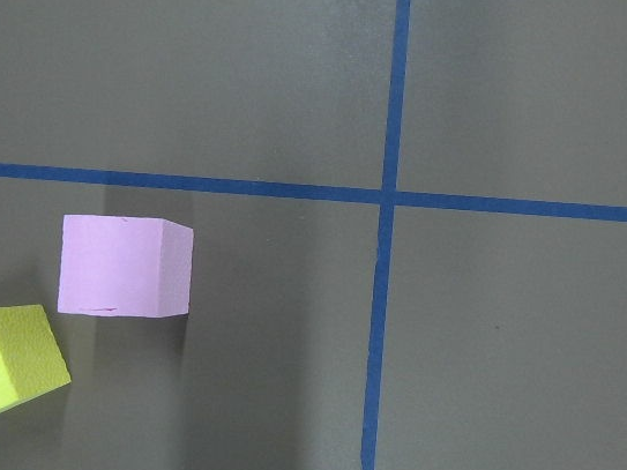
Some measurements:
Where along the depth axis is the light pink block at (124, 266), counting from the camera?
That's 0.322 metres.

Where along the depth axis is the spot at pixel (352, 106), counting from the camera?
That's 0.382 metres.

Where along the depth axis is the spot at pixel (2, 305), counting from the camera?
That's 0.390 metres.

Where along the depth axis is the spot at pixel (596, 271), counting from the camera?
That's 0.363 metres.

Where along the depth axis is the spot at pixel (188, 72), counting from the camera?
That's 0.393 metres.

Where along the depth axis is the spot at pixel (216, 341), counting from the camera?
That's 0.377 metres.

